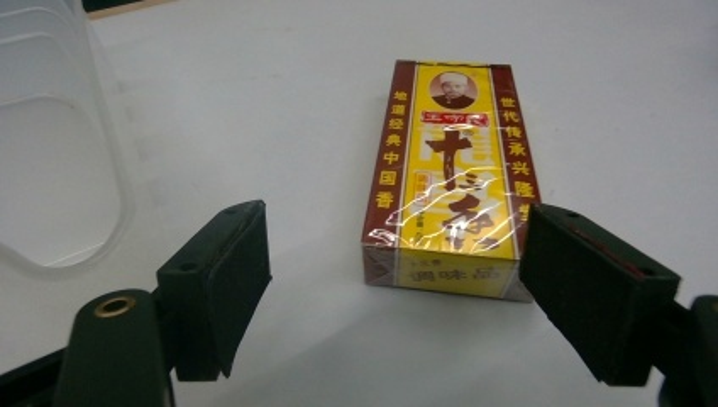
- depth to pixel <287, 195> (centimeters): 16.3
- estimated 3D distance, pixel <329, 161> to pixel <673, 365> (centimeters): 14.2
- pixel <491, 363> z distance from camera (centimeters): 11.3
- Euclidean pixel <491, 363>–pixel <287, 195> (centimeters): 10.3
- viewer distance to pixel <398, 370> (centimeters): 11.3
